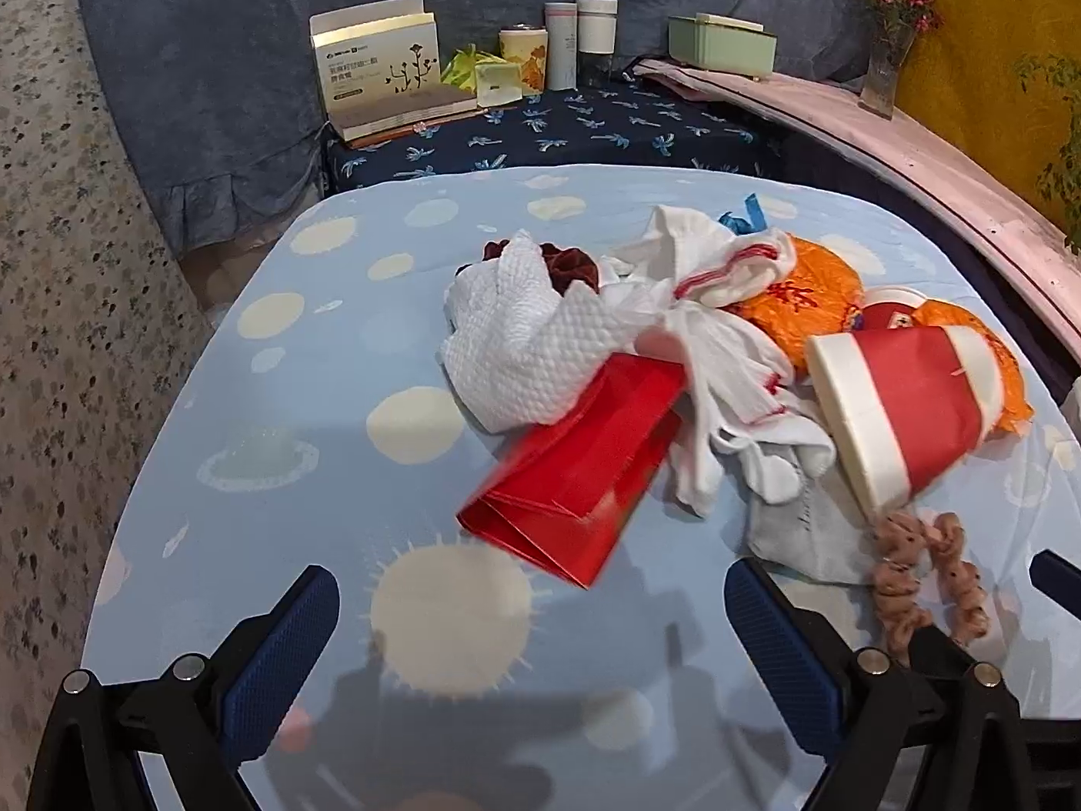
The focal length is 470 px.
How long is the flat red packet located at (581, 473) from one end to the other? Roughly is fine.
Roughly 0.09 m
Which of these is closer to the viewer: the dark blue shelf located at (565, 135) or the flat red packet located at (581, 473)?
The flat red packet
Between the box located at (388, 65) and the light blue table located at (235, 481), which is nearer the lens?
The light blue table
